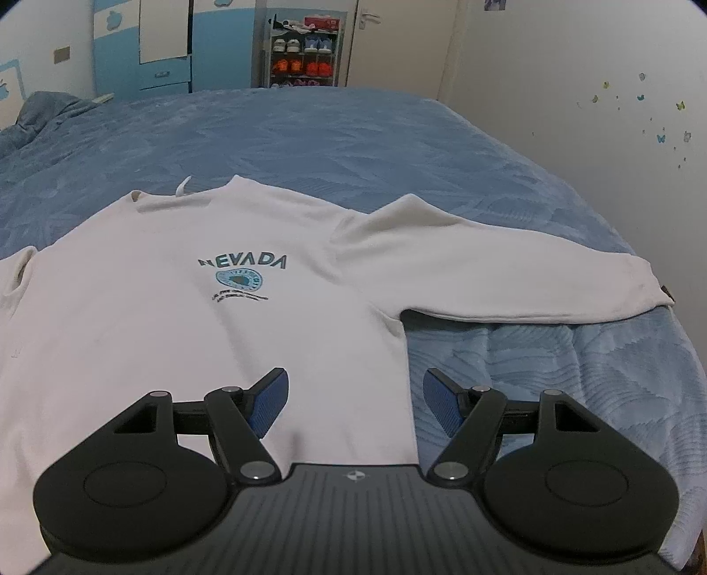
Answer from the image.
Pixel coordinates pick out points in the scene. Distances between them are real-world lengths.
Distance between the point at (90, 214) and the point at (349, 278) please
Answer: ~41.4 cm.
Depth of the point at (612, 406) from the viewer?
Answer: ~22.6 cm.
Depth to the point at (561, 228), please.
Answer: ~41.1 cm.
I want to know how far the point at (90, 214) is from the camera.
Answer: ~36.2 cm.
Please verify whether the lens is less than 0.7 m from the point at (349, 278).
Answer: Yes.
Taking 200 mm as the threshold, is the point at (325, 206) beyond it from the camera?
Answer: Yes.
